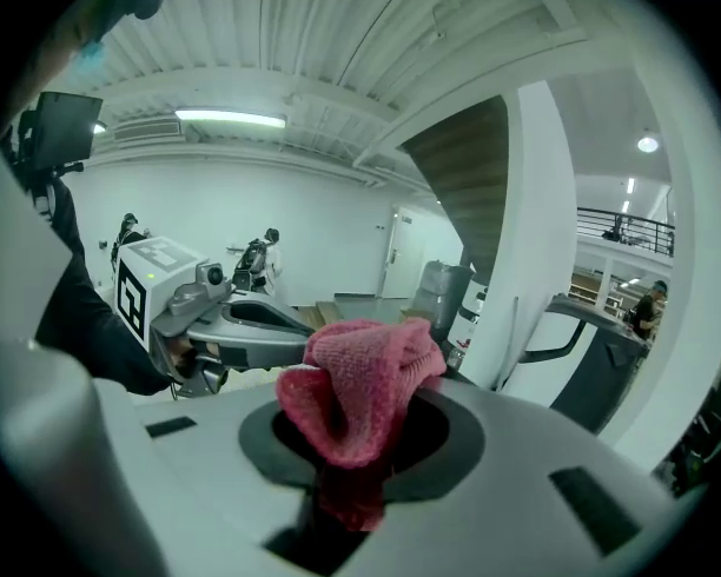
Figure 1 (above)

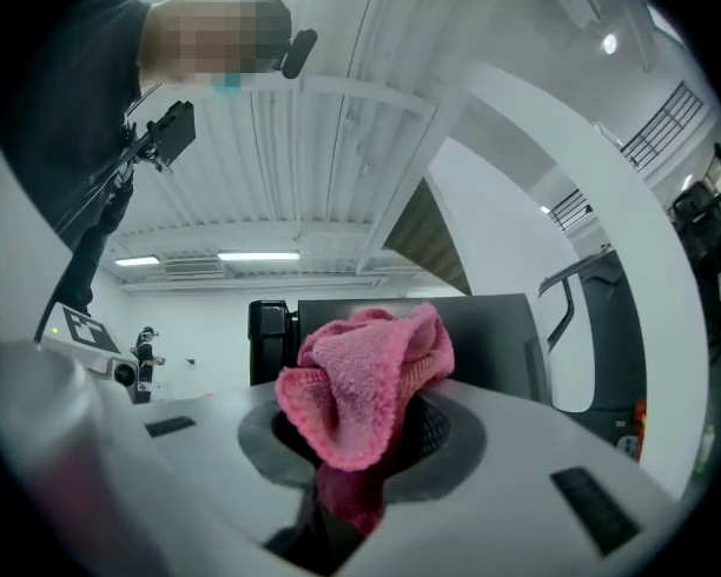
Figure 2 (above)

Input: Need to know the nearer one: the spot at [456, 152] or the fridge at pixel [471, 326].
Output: The fridge at pixel [471, 326]
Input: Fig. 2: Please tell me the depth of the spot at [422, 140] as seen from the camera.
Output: Approx. 1.19 meters
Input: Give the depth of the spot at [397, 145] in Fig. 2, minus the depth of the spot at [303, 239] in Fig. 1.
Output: -1.57 meters
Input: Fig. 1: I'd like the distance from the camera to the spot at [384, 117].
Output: Approx. 1.36 meters
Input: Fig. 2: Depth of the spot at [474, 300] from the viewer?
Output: Approx. 0.21 meters
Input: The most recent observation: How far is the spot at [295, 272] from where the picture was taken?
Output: Approx. 3.70 meters
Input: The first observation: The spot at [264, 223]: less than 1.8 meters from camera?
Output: No
